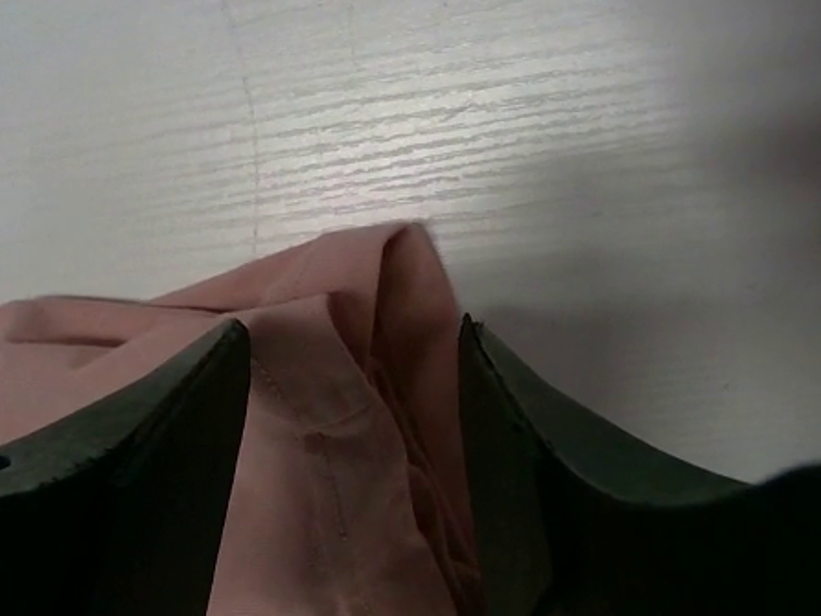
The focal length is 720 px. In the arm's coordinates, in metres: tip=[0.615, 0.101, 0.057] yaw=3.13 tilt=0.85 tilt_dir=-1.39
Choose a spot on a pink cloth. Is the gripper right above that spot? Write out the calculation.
Pink cloth: pixel (348, 581)
Where the gripper would land: (365, 329)
Gap right in the image: about -0.004 m
Gap up in the image: about -0.059 m
Image right, in the arm's axes = (cos(yaw), sin(yaw)) = (cos(3.13), sin(3.13)) = (-1.000, 0.012)
Image up, in the arm's axes = (-sin(yaw), cos(yaw)) = (-0.012, -1.000)
Move = gap right * image right + gap up * image up = -0.004 * (-1.000, 0.012) + (-0.059) * (-0.012, -1.000) = (0.005, 0.059) m
Goal = tip + move = (0.615, 0.101) + (0.005, 0.059) = (0.620, 0.160) m
Length of the move = sqrt(0.005^2 + 0.059^2) = 0.059 m
Lined up (within 0.02 m)? 0.059 >= 0.02, so no
